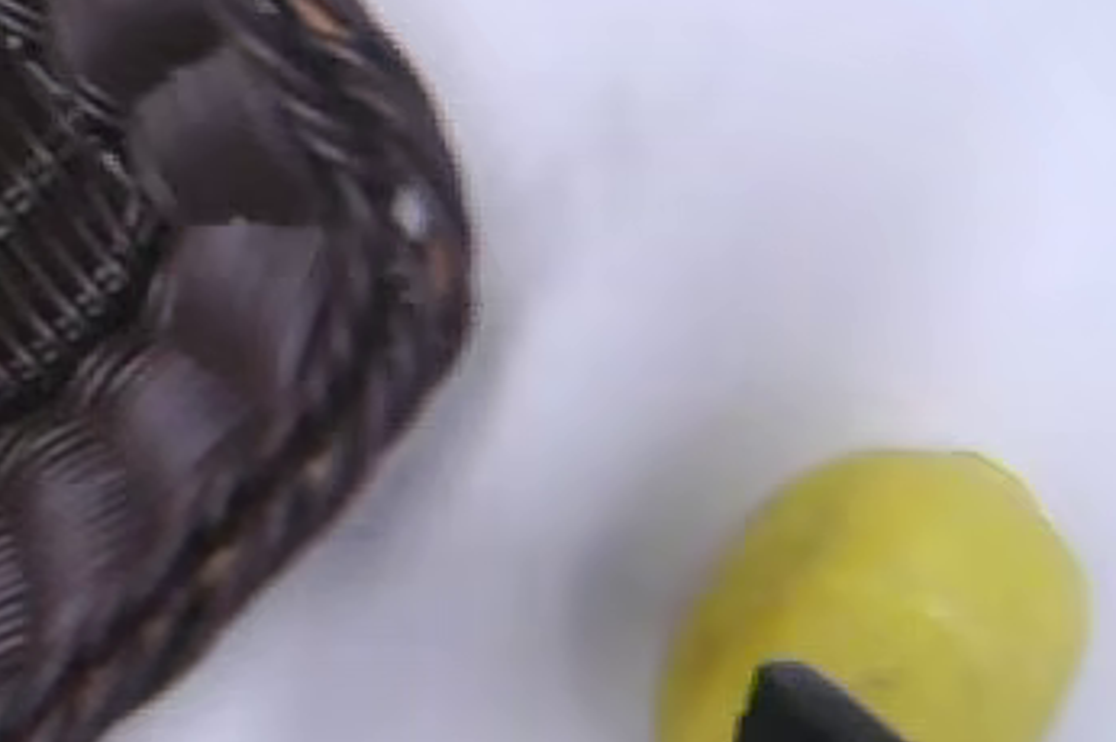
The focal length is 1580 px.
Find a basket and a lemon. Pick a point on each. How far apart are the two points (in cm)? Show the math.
Basket: at (172, 246), depth ~ 25.8 cm
Lemon: at (885, 608), depth ~ 24.4 cm
Difference in the image plane ~ 12.5 cm
Depth difference = 25.8 - 24.4 = 1.4 cm
Straight-line distance = sqrt(difference in the image plane**2 + depth difference**2) = sqrt(12.5**2 + 1.4**2) = 12.6 cm
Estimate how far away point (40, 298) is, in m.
0.270
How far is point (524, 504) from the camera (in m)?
0.296
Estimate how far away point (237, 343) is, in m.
0.221
